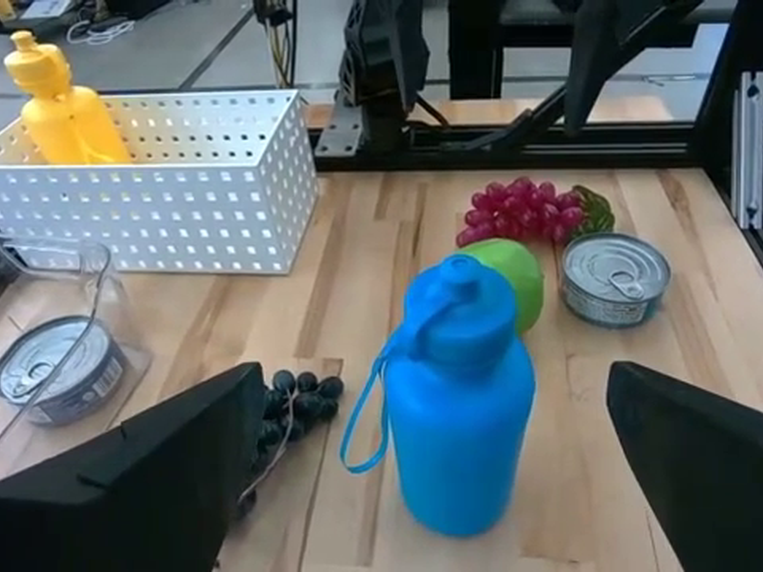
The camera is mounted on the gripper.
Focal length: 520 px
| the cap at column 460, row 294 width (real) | 1.8 inches |
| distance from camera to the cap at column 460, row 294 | 8.2 inches |
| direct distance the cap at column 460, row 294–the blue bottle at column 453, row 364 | 1.2 inches |
